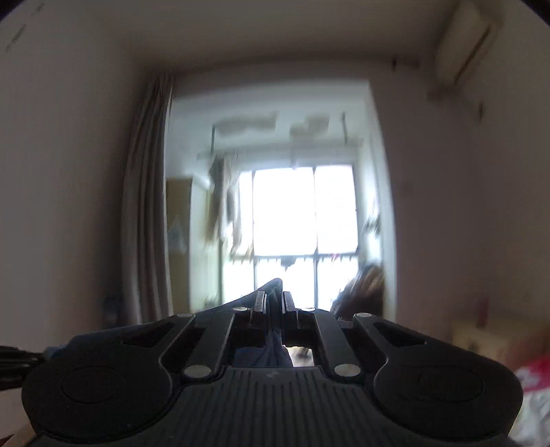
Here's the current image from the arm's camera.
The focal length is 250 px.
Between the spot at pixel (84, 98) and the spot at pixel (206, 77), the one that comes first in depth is the spot at pixel (84, 98).
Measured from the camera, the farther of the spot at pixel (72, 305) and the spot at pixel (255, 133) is the spot at pixel (255, 133).
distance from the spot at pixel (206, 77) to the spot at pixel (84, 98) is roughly 106 centimeters
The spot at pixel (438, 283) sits 136 centimeters from the camera.
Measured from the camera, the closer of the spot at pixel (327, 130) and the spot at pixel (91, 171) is the spot at pixel (91, 171).
